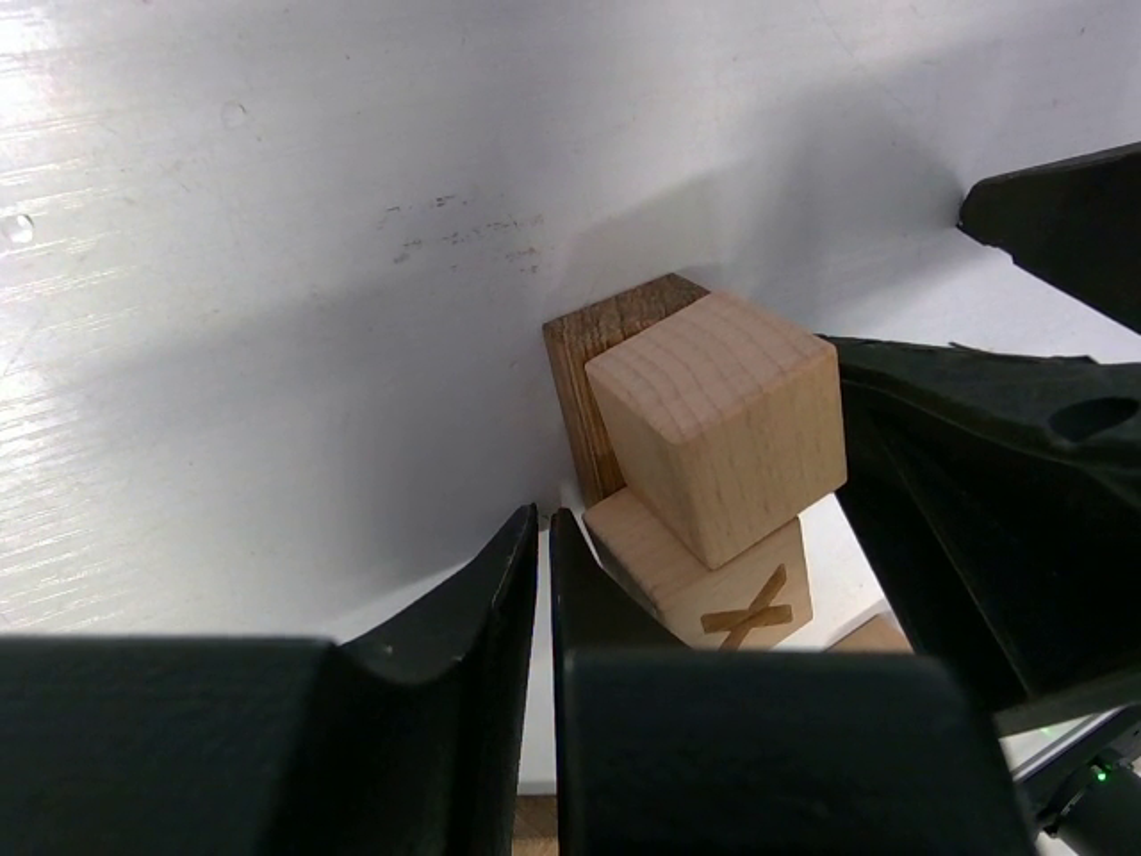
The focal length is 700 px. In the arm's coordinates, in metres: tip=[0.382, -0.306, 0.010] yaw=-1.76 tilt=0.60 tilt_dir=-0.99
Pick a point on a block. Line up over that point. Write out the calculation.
Block: pixel (719, 400)
Spot straight below the gripper: (536, 510)
Gap right in the image ≈ 0.011 m
Gap up in the image ≈ 0.042 m
Image right, in the arm's axes = (cos(yaw), sin(yaw)) = (cos(-1.76), sin(-1.76)) = (-0.188, -0.982)
Image up, in the arm's axes = (-sin(yaw), cos(yaw)) = (0.982, -0.188)
Move = gap right * image right + gap up * image up = 0.011 * (-0.188, -0.982) + 0.042 * (0.982, -0.188) = (0.039, -0.019) m
Goal = tip + move = (0.382, -0.306) + (0.039, -0.019) = (0.421, -0.325) m
Distance to move = sqrt(0.039^2 + (-0.019)^2) = 0.043 m
Lined up already (within 0.02 m)? 0.043 >= 0.02, so no
